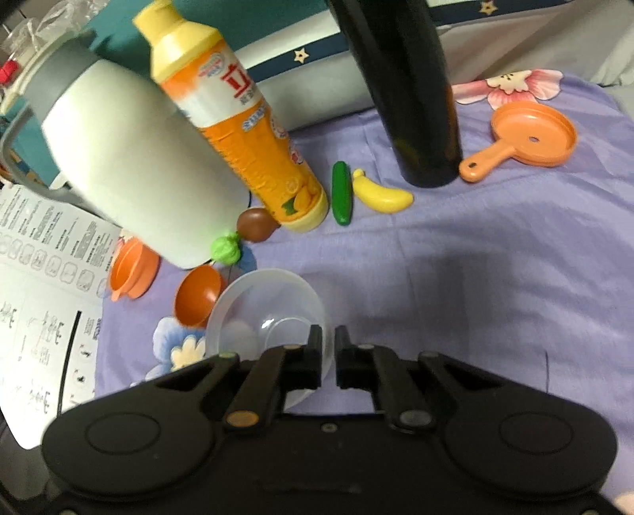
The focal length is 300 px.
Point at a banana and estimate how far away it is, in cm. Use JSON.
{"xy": [381, 199], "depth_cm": 25.3}
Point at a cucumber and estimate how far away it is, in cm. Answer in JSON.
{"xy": [342, 183], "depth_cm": 28.1}
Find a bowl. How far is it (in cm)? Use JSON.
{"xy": [269, 308], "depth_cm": 18.6}
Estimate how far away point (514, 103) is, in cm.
23.4
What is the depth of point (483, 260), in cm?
20.0
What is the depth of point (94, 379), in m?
0.364
